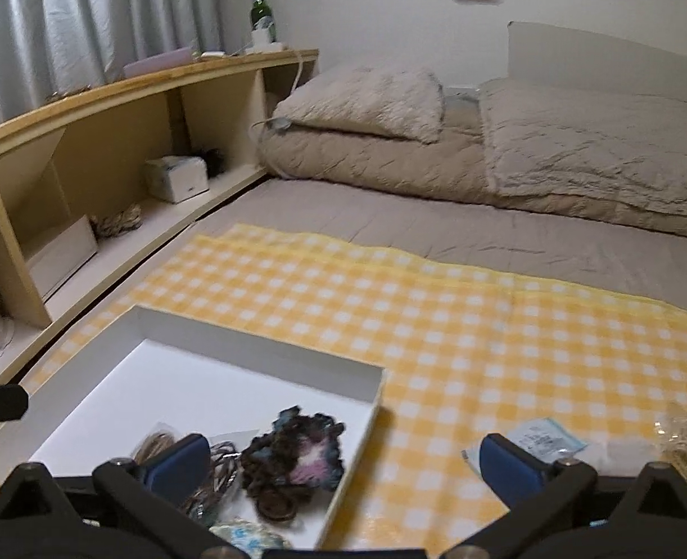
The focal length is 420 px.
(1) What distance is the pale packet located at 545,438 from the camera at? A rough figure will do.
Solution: 0.31 meters or so.
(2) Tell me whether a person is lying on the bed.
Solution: No, nobody is lying on the bed.
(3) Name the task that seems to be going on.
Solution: Sorting small accessories into a tray
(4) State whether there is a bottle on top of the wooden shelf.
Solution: Yes, a green bottle stands on top of the shelf.
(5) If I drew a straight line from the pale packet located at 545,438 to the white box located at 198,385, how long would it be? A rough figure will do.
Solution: ~0.34 meters
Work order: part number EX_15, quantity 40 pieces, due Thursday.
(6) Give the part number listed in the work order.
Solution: EX_15
